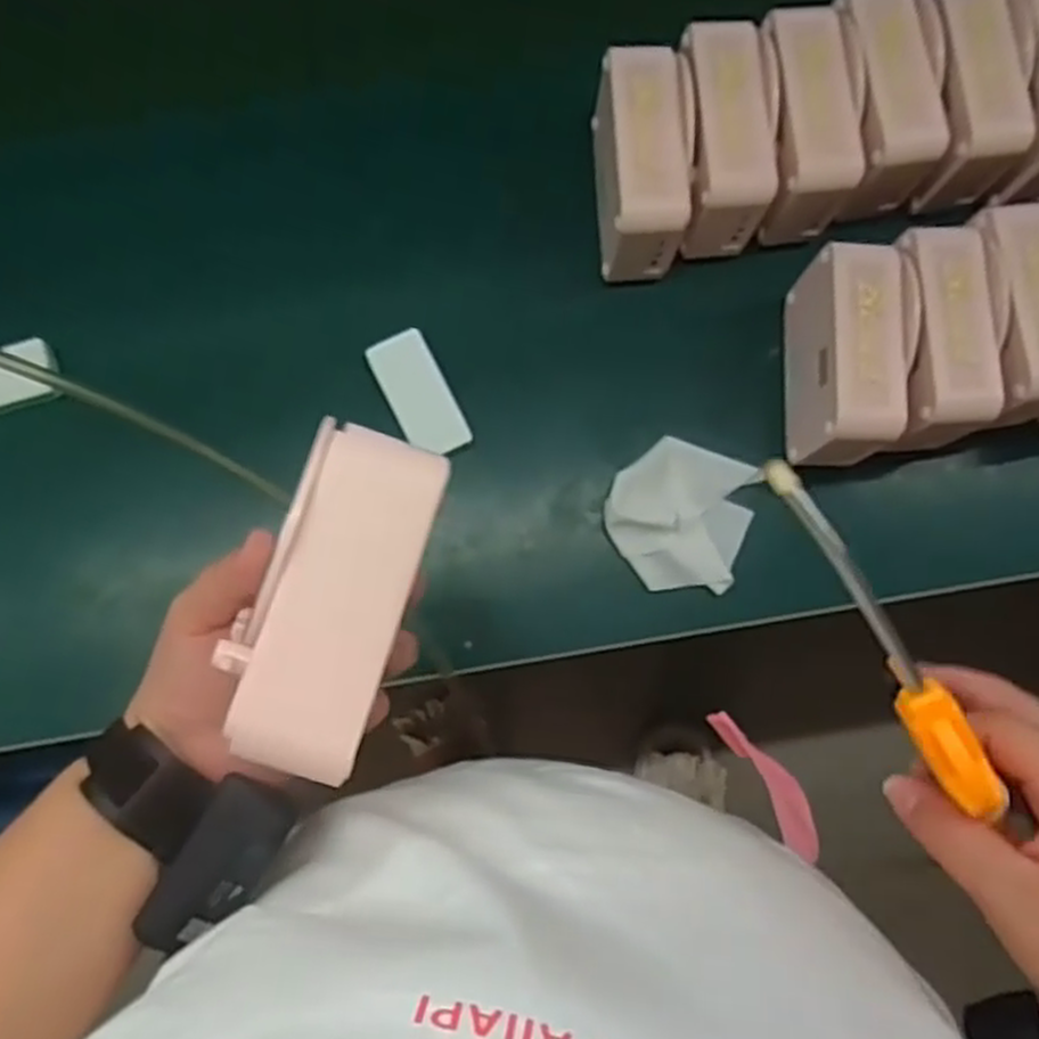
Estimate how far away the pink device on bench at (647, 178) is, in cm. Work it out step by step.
Endpoints: (633, 46), (649, 280)
Real size ≈ 15.9 cm
Size in pixels = √((649 - 633)² + (280 - 46)²) = 235 px
Focal length ≈ 900 px
Distance = focal length · real size / size in pixels = 900 · 15.9 / 235 = 60.9 cm
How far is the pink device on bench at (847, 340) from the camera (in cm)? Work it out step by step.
Endpoints: (845, 243), (845, 466)
Real size ≈ 14.6 cm
Size in pixels = 466 - 243 = 223 px
Distance = focal length · real size / size in pixels = 900 · 14.6 / 223 = 58.9 cm
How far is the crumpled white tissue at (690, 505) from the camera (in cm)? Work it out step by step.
Endpoints: (697, 445), (653, 592)
Real size ≈ 10.5 cm
Size in pixels = √((697 - 653)² + (592 - 445)²) = 153 px
Distance = focal length · real size / size in pixels = 900 · 10.5 / 153 = 61.8 cm
